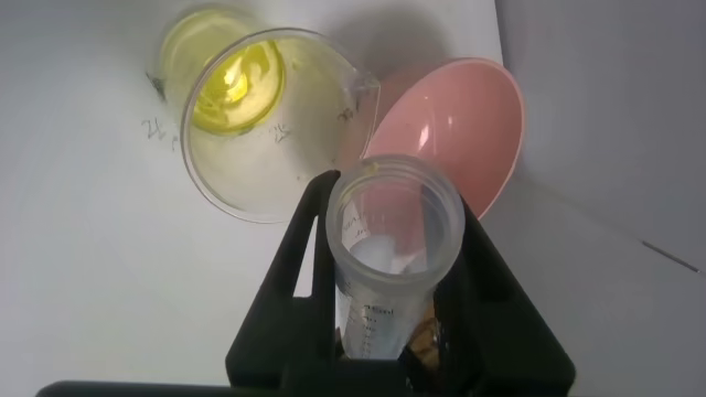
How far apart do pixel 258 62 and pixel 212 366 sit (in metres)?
0.28

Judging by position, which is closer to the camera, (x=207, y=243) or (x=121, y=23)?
(x=121, y=23)

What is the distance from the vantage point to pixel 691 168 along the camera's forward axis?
0.25m

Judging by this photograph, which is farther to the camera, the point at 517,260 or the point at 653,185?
the point at 517,260

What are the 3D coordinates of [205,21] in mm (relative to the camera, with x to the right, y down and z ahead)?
(-80, -100, 197)

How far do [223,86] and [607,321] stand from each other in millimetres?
446

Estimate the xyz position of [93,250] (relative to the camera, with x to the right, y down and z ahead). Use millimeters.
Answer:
(-167, 31, 230)

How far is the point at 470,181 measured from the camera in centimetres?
30.7

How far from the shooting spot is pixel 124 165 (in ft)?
0.70

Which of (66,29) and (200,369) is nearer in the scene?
(66,29)

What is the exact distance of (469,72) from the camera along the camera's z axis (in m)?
0.24

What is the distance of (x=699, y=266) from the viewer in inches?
12.14

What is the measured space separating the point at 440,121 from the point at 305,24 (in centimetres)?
13.4

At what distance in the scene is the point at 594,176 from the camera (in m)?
0.34

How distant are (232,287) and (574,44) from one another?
32.7 centimetres

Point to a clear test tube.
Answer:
[394,238]

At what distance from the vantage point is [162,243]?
0.822 feet

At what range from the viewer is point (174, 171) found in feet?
0.76
